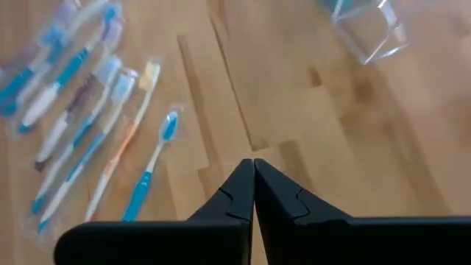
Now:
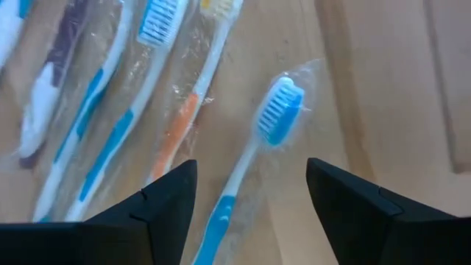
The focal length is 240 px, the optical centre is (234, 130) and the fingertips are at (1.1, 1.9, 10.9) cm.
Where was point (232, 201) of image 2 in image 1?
[149, 174]
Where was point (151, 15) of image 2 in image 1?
[117, 87]
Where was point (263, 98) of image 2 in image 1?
[163, 121]
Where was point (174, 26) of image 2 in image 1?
[127, 93]
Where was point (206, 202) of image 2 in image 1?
[136, 178]
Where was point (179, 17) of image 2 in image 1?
[129, 89]
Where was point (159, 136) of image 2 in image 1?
[115, 145]
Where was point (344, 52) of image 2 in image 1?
[200, 99]
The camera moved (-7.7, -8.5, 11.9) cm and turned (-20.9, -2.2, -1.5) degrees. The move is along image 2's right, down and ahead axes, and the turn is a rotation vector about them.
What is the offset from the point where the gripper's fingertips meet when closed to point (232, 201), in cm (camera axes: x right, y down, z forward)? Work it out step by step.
In image 1: (149, 174)
Lens distortion: small
Corrected for the turn = (149, 174) rotated by (20.9, 2.2, 1.5) degrees = (159, 83)
Shift in y = 83 - 201 = -118 px
Pixels from centre = 83 - 130 = -47 px
Depth = (focal length * move down - pixels from centre * move ahead) / shift = (240 * (-8.5) - (-47) * 11.9) / (-118) = (-2040 - (-559.3)) / (-118) = -1480.7 / (-118) = 12.5 cm
Right of the camera = (x - centre x) * depth / focal length = (232 - 234) * 12.5 / 240 = -0.1 cm
Down from the camera = (y - centre y) * depth / focal length = (201 - 130) * 12.5 / 240 = 3.7 cm
From the fingertips = (right, down, depth) - fingertips = (-0.1, 3.7, 12.5) - (1.1, 1.9, 10.9) = (-1.2, 1.8, 1.6) cm
Would closing now pinch that exact spot? no
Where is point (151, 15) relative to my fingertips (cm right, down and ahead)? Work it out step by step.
In image 1: (117, 87)
Lens distortion: small, but the point shifts too little to triangulate reliably
Depth: about 11.0 cm
Right of the camera = (x - centre x) * depth / focal length = (151 - 234) * 11.0 / 240 = -3.8 cm
Down from the camera = (y - centre y) * depth / focal length = (15 - 130) * 11.0 / 240 = -5.3 cm
From the fingertips = (right, down, depth) - fingertips = (-3.8, -5.3, 11.0) - (1.1, 1.9, 10.9) = (-4.9, -7.2, 0.1) cm
Would closing now pinch that exact spot? no
